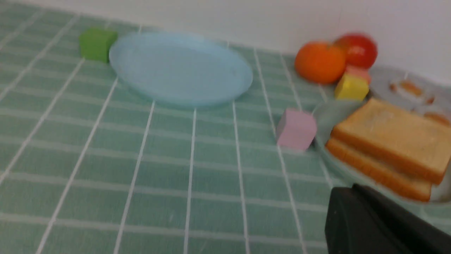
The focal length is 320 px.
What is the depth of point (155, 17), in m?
0.541
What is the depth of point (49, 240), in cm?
22.5
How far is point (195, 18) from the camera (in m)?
0.544
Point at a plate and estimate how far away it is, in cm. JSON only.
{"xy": [180, 70], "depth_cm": 46.0}
